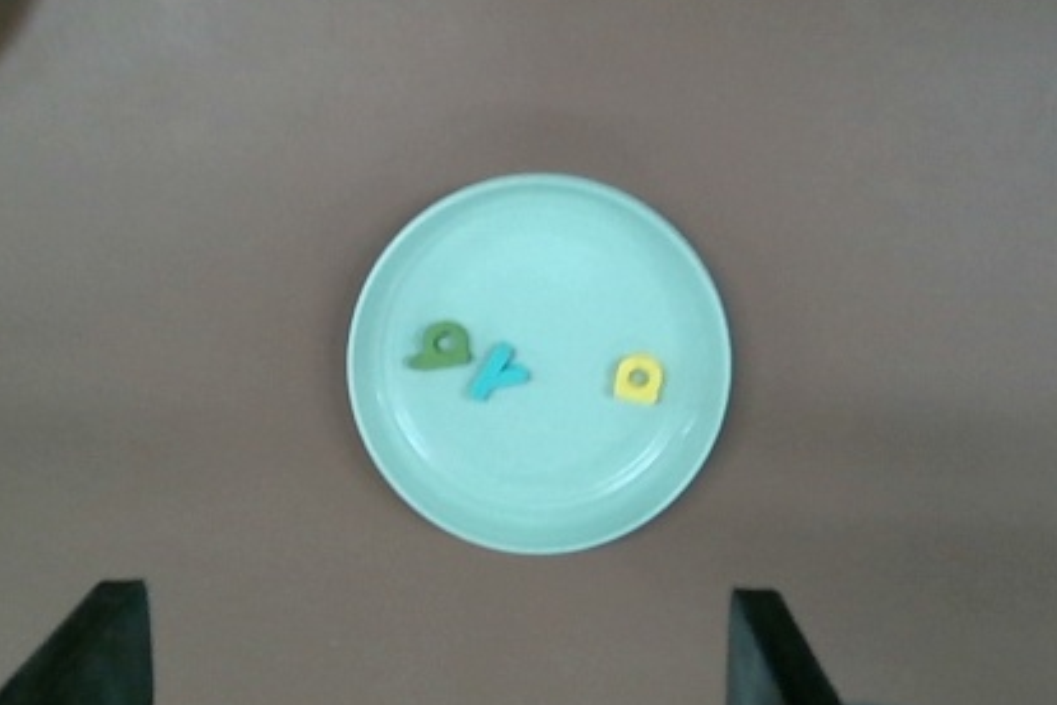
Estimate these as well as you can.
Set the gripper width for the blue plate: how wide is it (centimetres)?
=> 19.8
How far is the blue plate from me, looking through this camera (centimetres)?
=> 52.7
